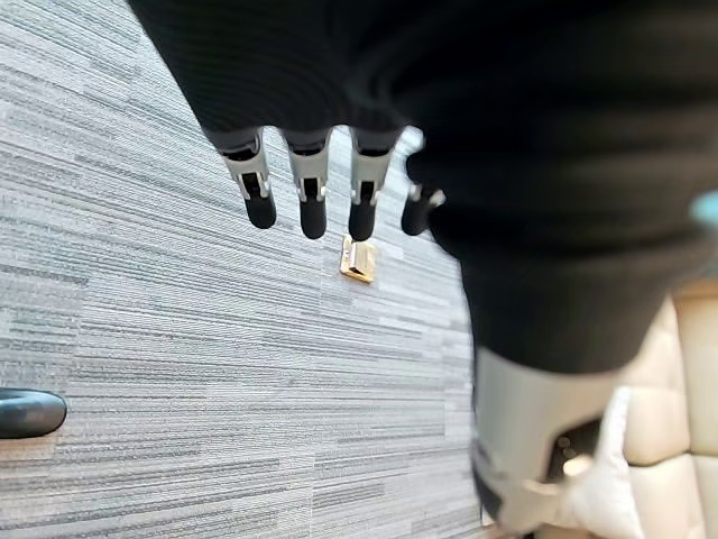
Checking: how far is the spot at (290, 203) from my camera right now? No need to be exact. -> 77 centimetres
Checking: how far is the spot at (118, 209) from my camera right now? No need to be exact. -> 57 centimetres
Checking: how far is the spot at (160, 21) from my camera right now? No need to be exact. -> 6 centimetres
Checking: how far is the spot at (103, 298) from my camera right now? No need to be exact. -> 54 centimetres
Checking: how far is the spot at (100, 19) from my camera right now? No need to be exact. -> 58 centimetres
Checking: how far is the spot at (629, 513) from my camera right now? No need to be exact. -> 96 centimetres
